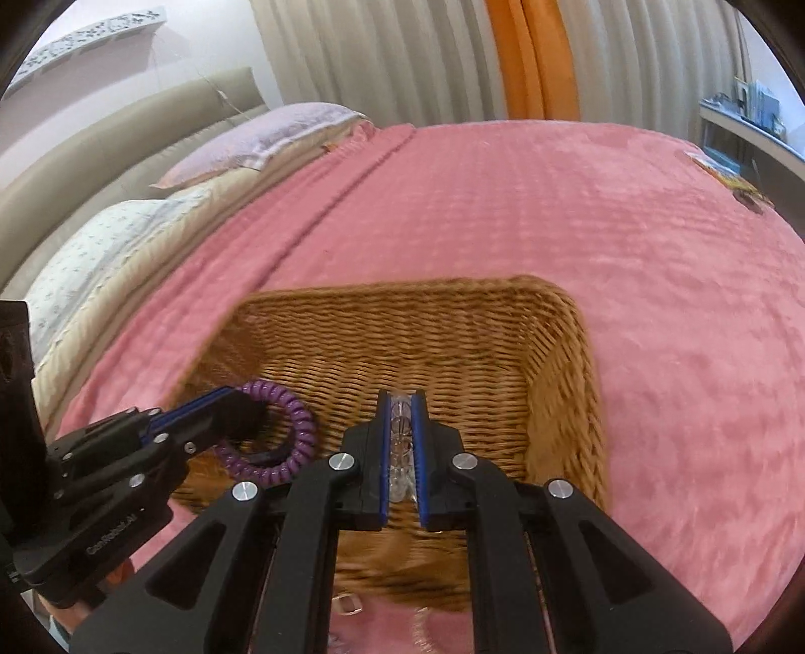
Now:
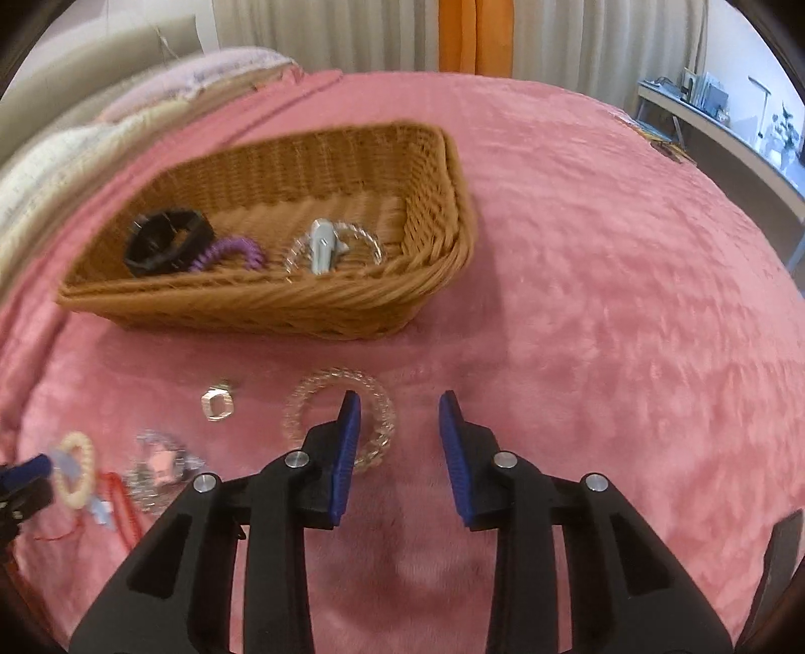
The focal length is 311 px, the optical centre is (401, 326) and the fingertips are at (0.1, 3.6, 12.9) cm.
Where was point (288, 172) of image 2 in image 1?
[389, 329]
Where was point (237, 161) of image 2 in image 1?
[327, 307]
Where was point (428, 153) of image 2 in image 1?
[555, 335]
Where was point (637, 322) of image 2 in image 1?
[720, 508]
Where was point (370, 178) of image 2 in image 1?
[485, 345]
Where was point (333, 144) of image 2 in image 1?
[441, 304]
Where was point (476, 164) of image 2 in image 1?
[593, 301]
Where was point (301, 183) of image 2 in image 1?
[404, 345]
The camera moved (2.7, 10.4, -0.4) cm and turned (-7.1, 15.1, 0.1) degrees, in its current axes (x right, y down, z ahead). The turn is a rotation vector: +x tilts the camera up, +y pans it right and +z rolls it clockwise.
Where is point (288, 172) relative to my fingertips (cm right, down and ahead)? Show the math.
Match in image 1: (389, 329)
Lens distortion: too large to triangulate
Depth ≈ 22.5 cm
Right of the camera ≈ -9.5 cm
Down from the camera ≈ -13.0 cm
Offset = (right, down, depth) − fingertips = (-9.5, -13.0, 22.5) − (0.1, 3.6, 12.9) = (-9.6, -16.6, 9.6) cm
Would closing now pinch that exact spot? no
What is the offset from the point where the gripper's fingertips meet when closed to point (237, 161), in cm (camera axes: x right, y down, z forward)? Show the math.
Match in image 1: (327, 307)
Lens distortion: too large to triangulate
Depth ≈ 22.0 cm
Right of the camera ≈ -14.7 cm
Down from the camera ≈ -14.7 cm
Offset = (right, down, depth) − fingertips = (-14.7, -14.7, 22.0) − (0.1, 3.6, 12.9) = (-14.8, -18.3, 9.1) cm
Would closing now pinch that exact spot? no
